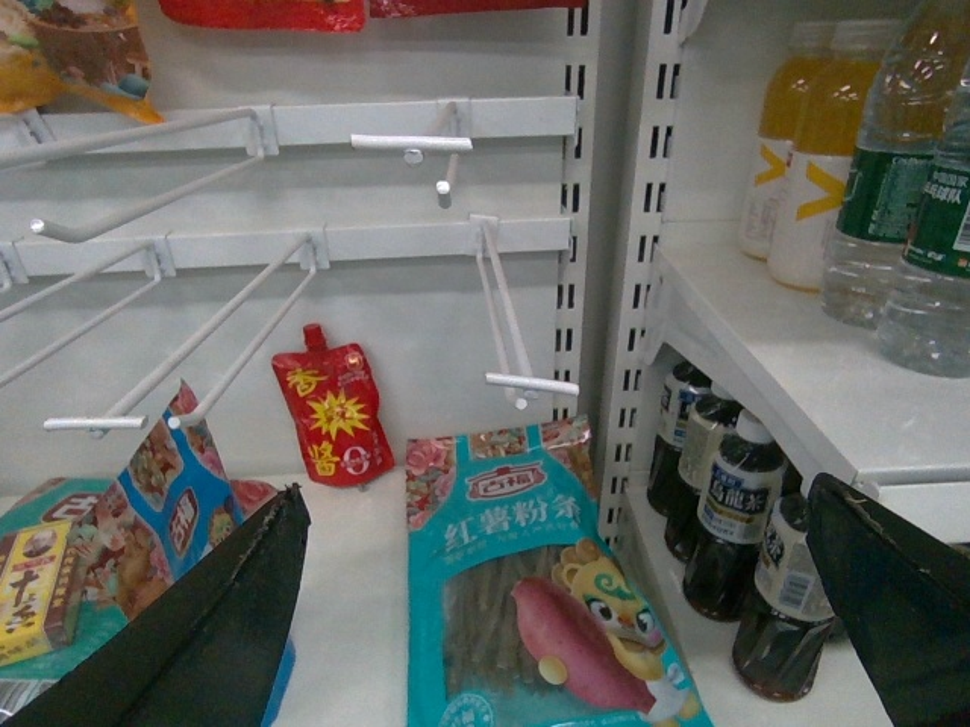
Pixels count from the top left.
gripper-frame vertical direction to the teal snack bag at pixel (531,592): Down.
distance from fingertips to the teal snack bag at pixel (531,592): 39.0 cm.
